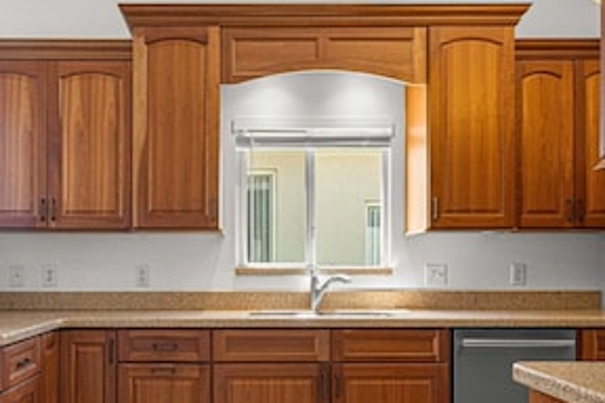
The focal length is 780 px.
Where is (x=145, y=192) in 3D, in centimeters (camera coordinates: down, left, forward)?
(-4, 79, 387)

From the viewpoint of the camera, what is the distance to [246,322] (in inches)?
144

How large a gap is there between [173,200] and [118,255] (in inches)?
24.6

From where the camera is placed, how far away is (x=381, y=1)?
4.53m

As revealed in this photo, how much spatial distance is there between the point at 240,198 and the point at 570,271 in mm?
1913

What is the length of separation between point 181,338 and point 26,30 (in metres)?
2.01

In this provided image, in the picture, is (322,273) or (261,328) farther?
(322,273)

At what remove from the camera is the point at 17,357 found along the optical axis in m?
2.90

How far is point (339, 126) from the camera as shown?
4.42m

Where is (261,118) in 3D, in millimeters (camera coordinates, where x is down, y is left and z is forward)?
(-456, 237, 4383)

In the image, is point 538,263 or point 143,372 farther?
point 538,263

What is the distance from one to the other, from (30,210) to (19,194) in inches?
4.0

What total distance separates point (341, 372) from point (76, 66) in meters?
2.06

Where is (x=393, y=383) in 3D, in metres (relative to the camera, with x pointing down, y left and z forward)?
(0.88, -0.43, 3.71)

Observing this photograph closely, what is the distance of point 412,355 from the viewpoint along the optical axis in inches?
147

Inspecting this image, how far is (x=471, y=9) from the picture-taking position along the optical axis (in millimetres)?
4037

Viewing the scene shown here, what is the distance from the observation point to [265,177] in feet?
14.4

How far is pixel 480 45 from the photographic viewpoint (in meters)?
4.07

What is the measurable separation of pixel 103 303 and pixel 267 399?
1171 millimetres

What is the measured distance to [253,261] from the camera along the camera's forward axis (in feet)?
14.3

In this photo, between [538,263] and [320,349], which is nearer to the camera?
[320,349]
